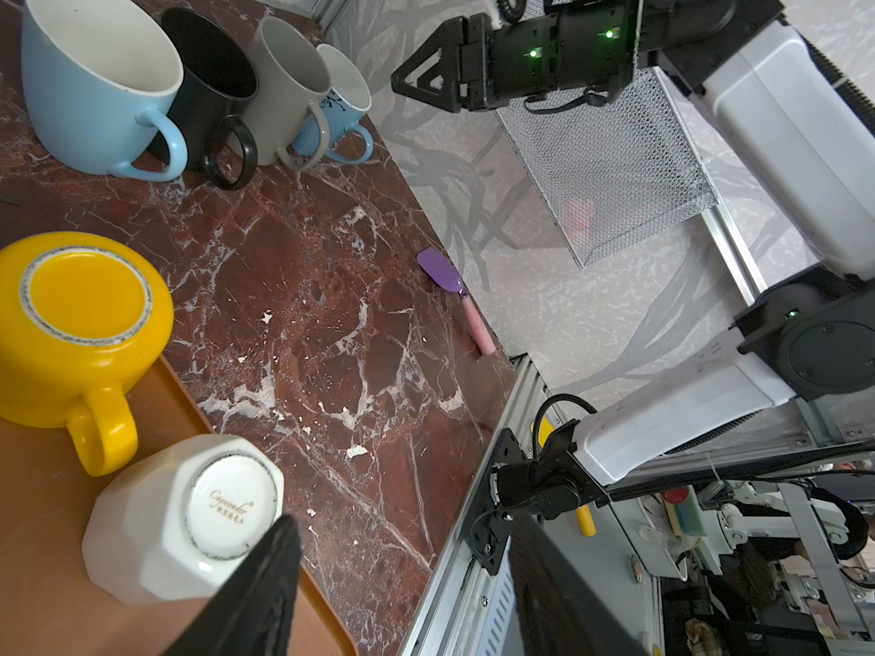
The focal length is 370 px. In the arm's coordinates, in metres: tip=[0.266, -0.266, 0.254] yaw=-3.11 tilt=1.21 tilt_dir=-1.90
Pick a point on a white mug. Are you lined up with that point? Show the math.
White mug: at (180, 519)
Where the gripper would land, going straight down: (207, 567)
Error right in the image ≈ -0.017 m
Error up in the image ≈ 0.017 m
Image right, in the arm's axes = (cos(yaw), sin(yaw)) = (cos(-3.11), sin(-3.11)) = (-1.000, -0.032)
Image up, in the arm's axes = (-sin(yaw), cos(yaw)) = (0.032, -1.000)
Move = error right * image right + error up * image up = -0.017 * (-1.000, -0.032) + 0.017 * (0.032, -1.000) = (0.018, -0.016) m
Target = tip + move = (0.266, -0.266) + (0.018, -0.016) = (0.284, -0.282) m
Distance to move = sqrt(0.018^2 + (-0.016)^2) = 0.024 m
Lined up (within 0.02 m)? 0.024 >= 0.02, so no
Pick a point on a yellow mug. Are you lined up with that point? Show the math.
Yellow mug: at (70, 330)
Where the gripper would land, going straight down: (207, 567)
Error right in the image ≈ -0.085 m
Error up in the image ≈ 0.087 m
Image right, in the arm's axes = (cos(yaw), sin(yaw)) = (cos(-3.11), sin(-3.11)) = (-1.000, -0.032)
Image up, in the arm's axes = (-sin(yaw), cos(yaw)) = (0.032, -1.000)
Move = error right * image right + error up * image up = -0.085 * (-1.000, -0.032) + 0.087 * (0.032, -1.000) = (0.088, -0.084) m
Target = tip + move = (0.266, -0.266) + (0.088, -0.084) = (0.354, -0.350) m
Distance to move = sqrt(0.088^2 + (-0.084)^2) = 0.122 m
Lined up (within 0.02 m)? 0.122 >= 0.02, so no
